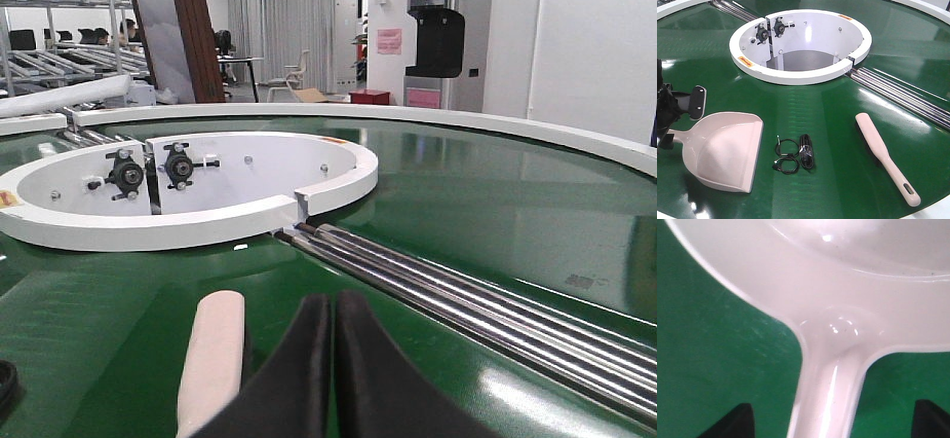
Input: Exercise: find the lateral displacement from the fingertips to the handle at (x=824, y=414).
Output: 0.4 centimeters to the left
Input: How much more must the gripper move forward for its fingers to be level with the handle at (x=824, y=414)?
Output: 1.8 centimeters
